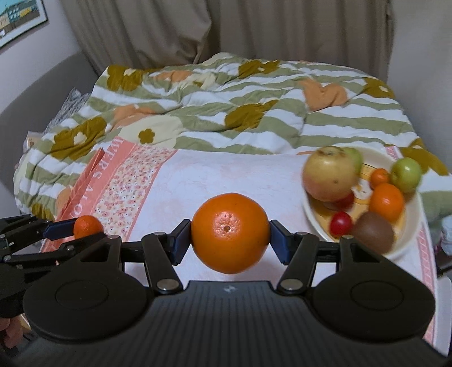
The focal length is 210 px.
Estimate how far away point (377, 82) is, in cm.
82.7
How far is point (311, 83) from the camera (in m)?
0.785
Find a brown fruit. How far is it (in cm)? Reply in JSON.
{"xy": [371, 229], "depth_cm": 20.4}
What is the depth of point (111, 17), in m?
0.971
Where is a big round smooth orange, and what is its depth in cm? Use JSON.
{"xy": [229, 226], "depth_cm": 11.9}
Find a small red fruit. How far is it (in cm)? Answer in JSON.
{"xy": [341, 223], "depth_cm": 23.3}
